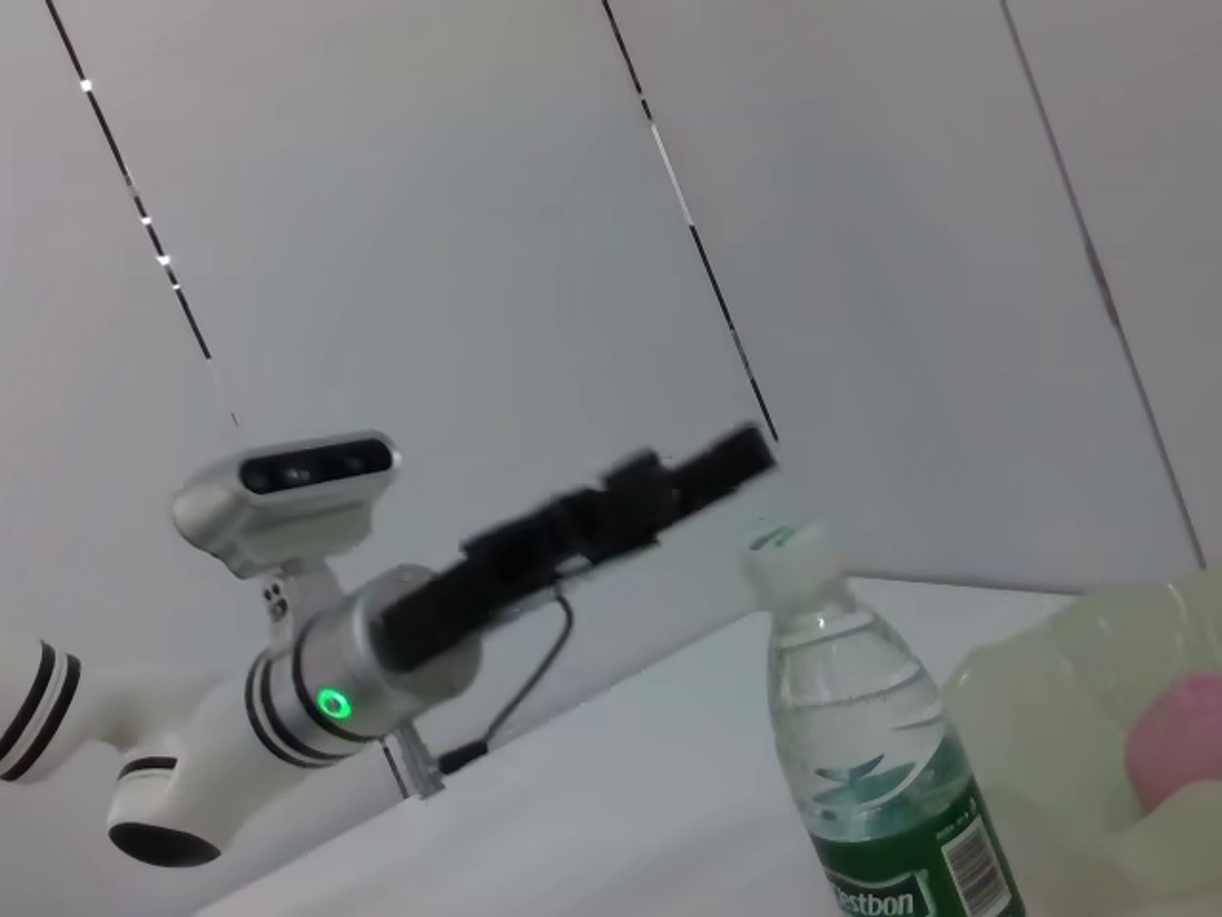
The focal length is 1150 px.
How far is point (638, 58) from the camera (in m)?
0.957
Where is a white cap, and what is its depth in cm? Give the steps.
Position in the image: (791, 564)
Edges: (751, 583), (831, 543)
Apparent size = √((831 − 751)² + (583 − 543)²) = 89 px
Real size ≈ 3.0 cm
Distance = focal length × real size ÷ apparent size = 1150 × 3.0 ÷ 89 = 38.8 cm
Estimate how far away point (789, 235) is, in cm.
87.0
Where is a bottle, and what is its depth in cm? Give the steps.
Position in the image: (875, 768)
Edges: (784, 766), (942, 706)
Apparent size = √((942 − 784)² + (766 − 706)²) = 169 px
Real size ≈ 5.7 cm
Distance = focal length × real size ÷ apparent size = 1150 × 5.7 ÷ 169 = 38.8 cm
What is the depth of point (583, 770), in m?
0.787
